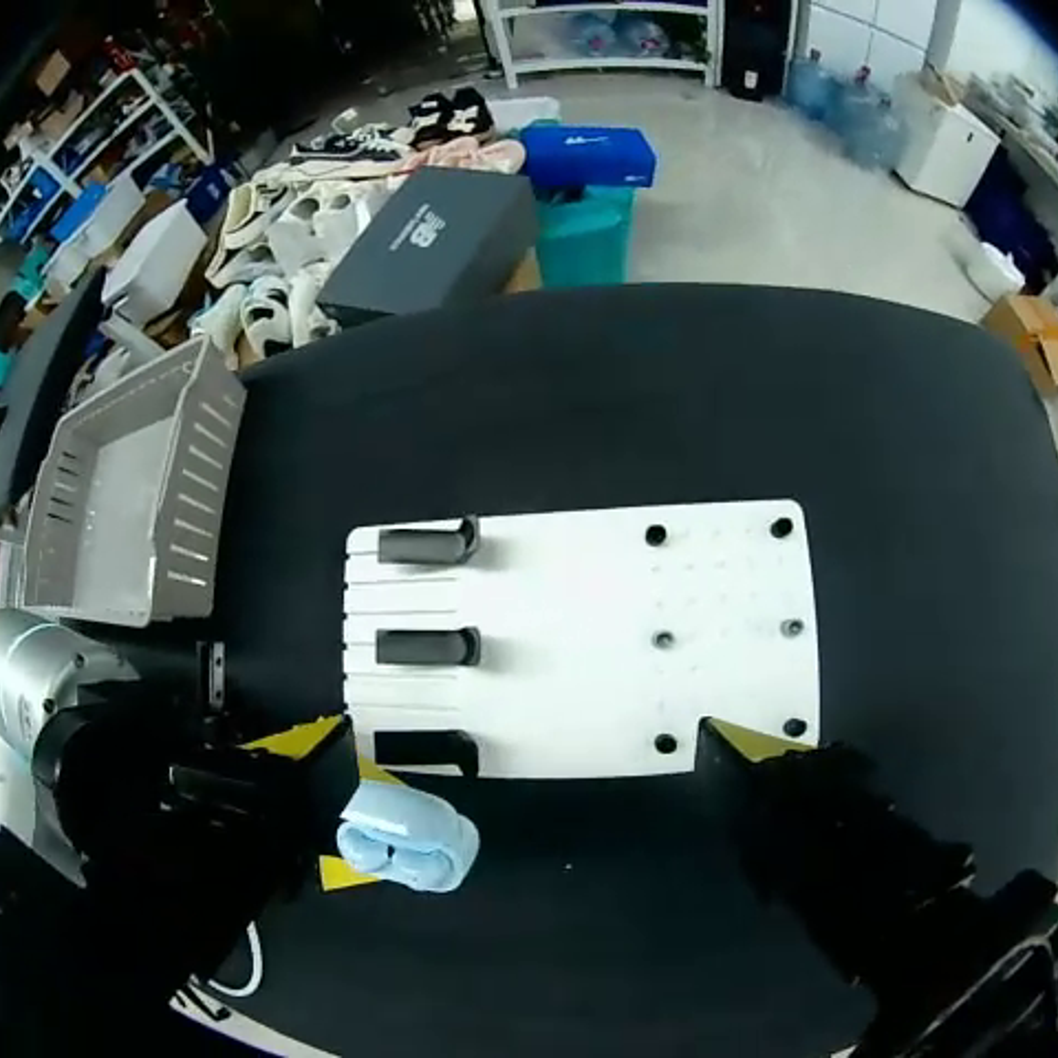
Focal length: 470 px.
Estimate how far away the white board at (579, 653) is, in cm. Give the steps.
Actual size ≈ 15.8 cm
Edges: (572, 513), (587, 777)
Size in pixels = √((587 − 572)² + (777 − 513)²) = 264 px
Distance = focal length × actual size / size in pixels = 470 × 15.8 / 264 = 28.1 cm
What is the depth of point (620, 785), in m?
0.248
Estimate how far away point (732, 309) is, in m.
0.301
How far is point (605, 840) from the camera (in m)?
0.242
